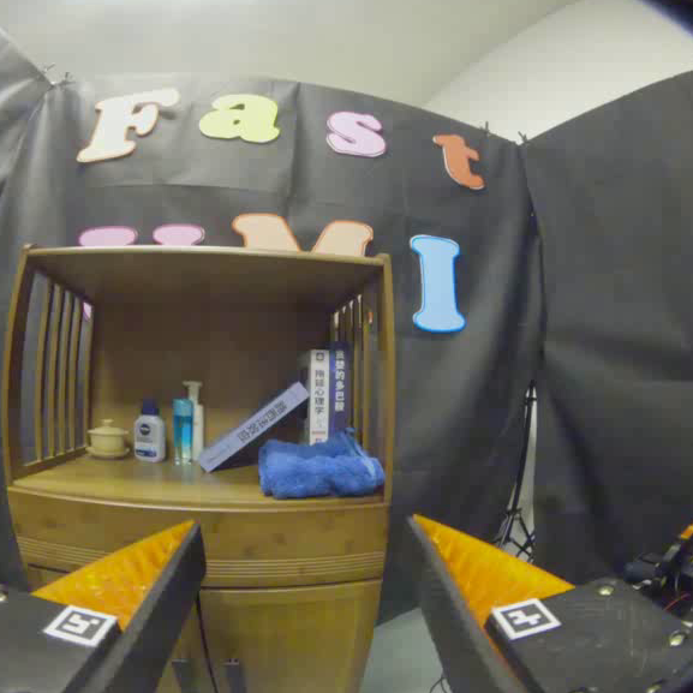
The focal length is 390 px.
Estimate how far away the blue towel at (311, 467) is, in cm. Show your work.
Real size ≈ 16.1 cm
Edge pixels: (259, 474), (376, 460)
Size in the image = √((376 − 259)² + (474 − 460)²) = 118 px
Depth = focal length × real size ÷ size in the image = 390 × 16.1 ÷ 118 = 53.2 cm
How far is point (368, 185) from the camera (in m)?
0.969
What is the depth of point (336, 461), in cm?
53.0
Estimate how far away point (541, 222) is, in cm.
107.6
